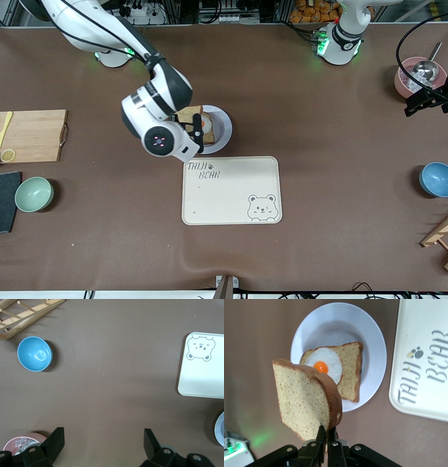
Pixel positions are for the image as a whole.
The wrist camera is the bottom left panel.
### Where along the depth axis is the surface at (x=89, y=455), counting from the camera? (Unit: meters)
It's about 0.656 meters away.

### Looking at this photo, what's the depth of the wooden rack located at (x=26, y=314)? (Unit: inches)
Roughly 19.9 inches from the viewpoint.

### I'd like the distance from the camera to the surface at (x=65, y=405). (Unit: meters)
Roughly 0.616 meters from the viewpoint.

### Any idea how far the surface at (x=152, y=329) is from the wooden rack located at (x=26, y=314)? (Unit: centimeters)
Around 49.4 centimeters, point to point.

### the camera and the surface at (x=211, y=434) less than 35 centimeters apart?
no

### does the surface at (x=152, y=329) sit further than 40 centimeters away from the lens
yes

